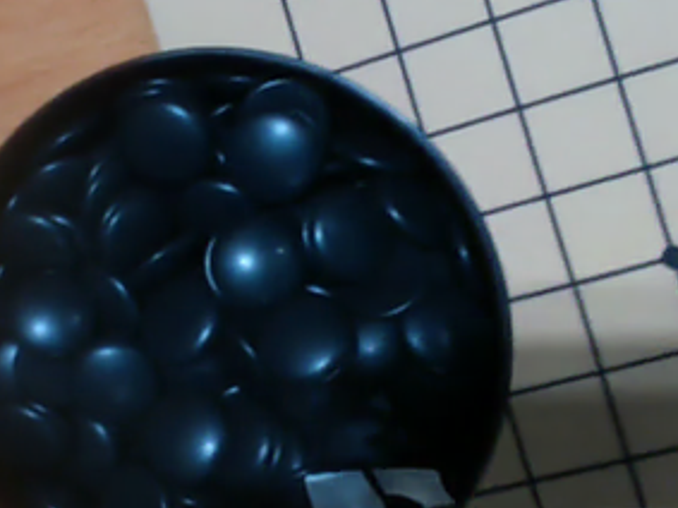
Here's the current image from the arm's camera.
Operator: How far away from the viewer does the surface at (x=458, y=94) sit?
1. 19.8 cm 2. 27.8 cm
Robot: 2.
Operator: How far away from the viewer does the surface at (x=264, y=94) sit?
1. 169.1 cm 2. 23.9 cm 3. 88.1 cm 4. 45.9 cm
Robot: 2.
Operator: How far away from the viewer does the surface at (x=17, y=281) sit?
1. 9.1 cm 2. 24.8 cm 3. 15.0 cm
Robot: 2.
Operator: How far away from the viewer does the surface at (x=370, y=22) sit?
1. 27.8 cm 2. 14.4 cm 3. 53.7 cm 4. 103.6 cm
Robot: 1.
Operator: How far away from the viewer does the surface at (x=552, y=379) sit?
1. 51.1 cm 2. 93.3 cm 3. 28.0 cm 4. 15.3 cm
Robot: 3.
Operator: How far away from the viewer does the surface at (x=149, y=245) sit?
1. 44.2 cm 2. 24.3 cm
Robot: 2.
